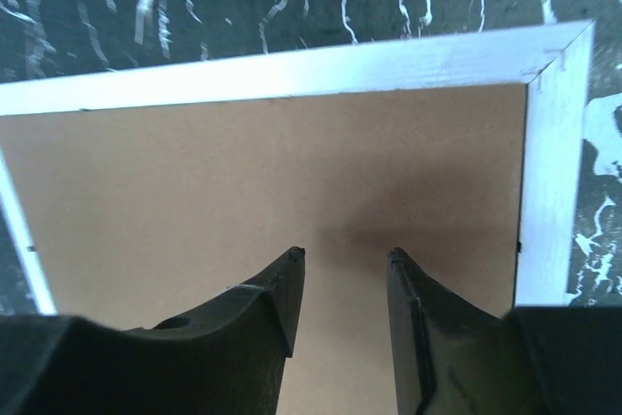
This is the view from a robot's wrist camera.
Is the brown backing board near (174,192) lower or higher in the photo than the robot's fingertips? higher
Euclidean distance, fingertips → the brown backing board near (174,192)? 10.9 centimeters
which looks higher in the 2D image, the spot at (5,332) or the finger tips the finger tips
